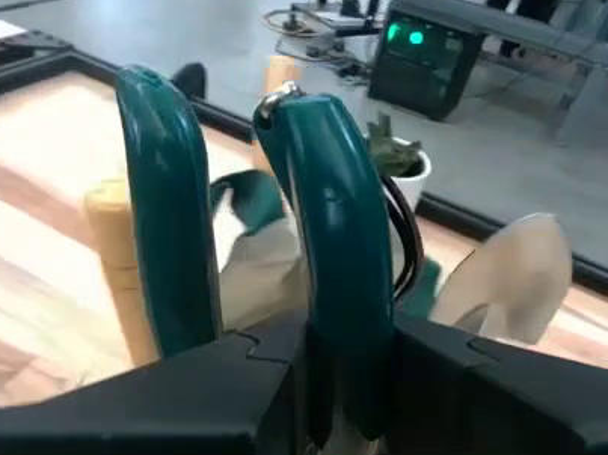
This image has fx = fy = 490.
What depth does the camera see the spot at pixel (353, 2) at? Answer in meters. about 3.53 meters
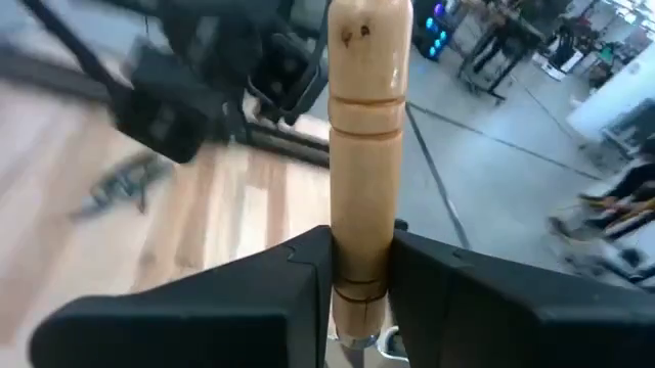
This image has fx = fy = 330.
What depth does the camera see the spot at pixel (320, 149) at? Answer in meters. about 0.77 meters
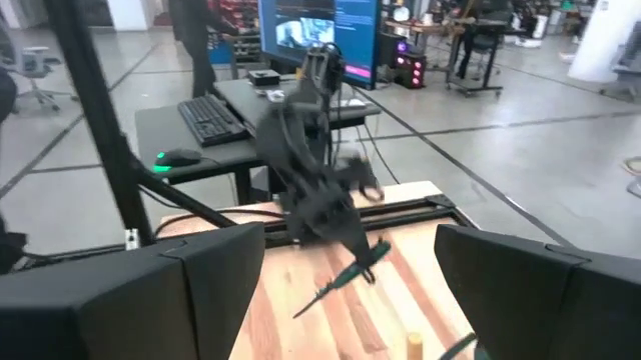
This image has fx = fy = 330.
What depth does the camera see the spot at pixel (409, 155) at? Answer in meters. about 2.99 meters
